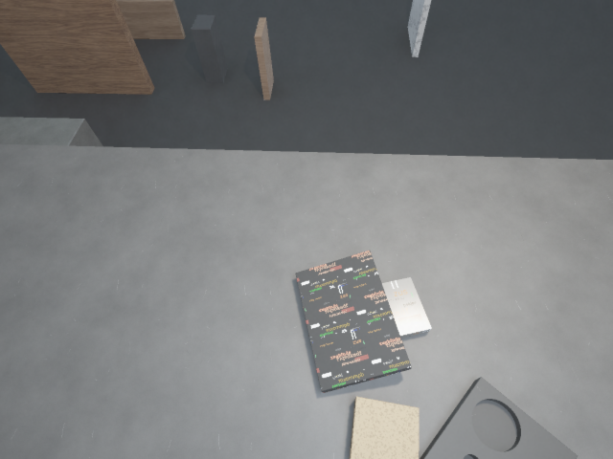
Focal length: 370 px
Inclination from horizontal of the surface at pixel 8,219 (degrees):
0 degrees
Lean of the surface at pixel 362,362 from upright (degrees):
78 degrees
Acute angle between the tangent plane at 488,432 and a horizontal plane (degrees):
0 degrees
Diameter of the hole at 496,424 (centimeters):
4.8 centimetres
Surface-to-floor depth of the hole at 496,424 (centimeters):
1.0 centimetres
